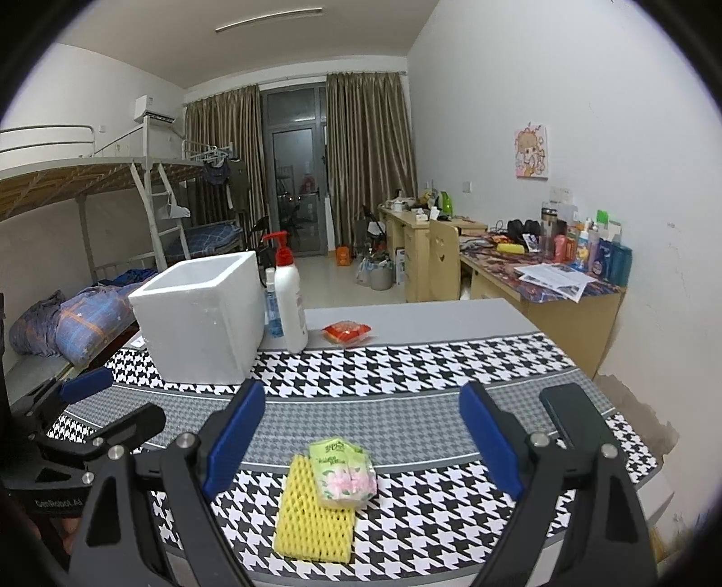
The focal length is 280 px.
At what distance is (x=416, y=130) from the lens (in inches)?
121.10

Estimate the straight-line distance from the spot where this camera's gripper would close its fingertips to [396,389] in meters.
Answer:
0.246

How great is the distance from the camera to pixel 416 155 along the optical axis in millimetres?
3297

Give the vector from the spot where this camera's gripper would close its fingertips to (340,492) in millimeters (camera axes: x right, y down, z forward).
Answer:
(-19, 119, 64)

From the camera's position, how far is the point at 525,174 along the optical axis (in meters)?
1.222

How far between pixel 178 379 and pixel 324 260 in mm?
3536

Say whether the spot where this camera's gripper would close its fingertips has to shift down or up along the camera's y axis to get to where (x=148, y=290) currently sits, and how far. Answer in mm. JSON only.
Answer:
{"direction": "up", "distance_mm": 63}

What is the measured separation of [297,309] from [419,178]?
3.447 m

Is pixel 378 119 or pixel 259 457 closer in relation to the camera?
pixel 259 457

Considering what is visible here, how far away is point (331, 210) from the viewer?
361.9 centimetres

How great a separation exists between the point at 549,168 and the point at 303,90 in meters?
3.614

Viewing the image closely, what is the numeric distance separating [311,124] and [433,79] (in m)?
1.867

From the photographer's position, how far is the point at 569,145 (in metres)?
0.819

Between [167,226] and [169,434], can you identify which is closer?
[169,434]

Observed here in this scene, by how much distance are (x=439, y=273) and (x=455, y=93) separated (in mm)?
1827

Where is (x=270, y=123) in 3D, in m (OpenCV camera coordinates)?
(-1.314, -2.649, 3.185)

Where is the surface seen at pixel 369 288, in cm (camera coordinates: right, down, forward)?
(7.7, -19.0, 276.3)

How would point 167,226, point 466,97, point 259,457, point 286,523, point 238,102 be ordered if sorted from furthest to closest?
point 238,102 → point 167,226 → point 466,97 → point 259,457 → point 286,523

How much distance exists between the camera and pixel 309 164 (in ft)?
11.517

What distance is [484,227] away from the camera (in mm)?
1795

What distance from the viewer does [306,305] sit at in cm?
245.2

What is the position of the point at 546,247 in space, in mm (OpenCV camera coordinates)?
(789, -257, 971)

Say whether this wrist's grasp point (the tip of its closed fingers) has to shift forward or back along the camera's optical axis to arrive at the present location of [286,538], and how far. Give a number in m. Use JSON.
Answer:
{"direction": "forward", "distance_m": 0.033}

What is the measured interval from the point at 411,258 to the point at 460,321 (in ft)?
5.033

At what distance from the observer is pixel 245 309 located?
40.1cm

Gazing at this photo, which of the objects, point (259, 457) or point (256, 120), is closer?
point (259, 457)

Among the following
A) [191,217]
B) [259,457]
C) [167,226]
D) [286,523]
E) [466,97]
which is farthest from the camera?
[191,217]
